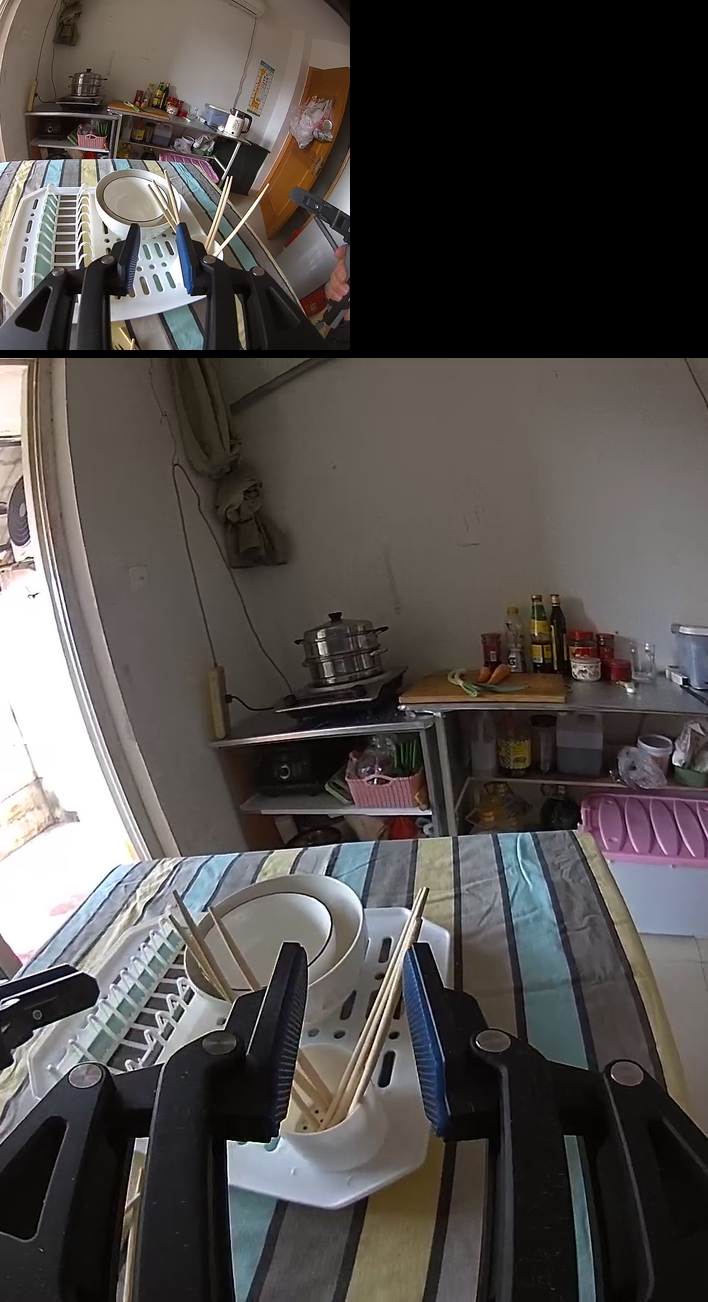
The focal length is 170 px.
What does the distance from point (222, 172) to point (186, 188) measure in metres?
1.175

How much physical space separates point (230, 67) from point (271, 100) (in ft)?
2.297

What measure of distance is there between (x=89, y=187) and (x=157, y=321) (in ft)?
1.031

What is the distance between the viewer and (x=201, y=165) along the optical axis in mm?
1630

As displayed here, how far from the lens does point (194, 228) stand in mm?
347

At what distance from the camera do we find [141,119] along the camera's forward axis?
1355 millimetres

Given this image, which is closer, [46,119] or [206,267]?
[206,267]

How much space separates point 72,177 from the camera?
1.225 feet

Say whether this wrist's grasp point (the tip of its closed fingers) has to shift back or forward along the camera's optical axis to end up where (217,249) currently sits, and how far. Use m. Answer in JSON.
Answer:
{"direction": "forward", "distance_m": 0.117}

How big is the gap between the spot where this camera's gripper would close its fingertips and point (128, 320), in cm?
17.3

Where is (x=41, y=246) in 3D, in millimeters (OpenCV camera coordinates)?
(-220, 118, 190)

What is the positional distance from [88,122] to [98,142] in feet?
0.596

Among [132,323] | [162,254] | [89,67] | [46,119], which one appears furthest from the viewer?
[89,67]

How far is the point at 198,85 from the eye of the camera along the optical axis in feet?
4.724

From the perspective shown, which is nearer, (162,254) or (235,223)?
(162,254)

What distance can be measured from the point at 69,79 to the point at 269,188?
252.3 cm

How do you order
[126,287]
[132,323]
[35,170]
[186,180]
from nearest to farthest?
[126,287], [132,323], [35,170], [186,180]

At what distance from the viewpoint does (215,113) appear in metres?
1.415

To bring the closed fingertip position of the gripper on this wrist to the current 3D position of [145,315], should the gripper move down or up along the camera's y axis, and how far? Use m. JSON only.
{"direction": "down", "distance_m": 0.152}

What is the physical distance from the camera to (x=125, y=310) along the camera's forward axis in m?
0.165

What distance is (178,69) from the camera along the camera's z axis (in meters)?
1.317

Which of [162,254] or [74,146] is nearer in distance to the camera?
[162,254]

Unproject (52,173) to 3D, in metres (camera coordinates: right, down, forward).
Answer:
(-0.324, -0.008, 0.356)

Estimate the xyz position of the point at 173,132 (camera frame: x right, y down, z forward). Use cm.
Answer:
(-1.5, -42.5, 160.8)

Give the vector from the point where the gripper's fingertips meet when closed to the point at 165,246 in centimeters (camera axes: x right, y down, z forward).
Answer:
(-0.2, 9.2, 16.5)

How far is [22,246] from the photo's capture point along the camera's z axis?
0.172m

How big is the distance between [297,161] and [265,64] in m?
1.157
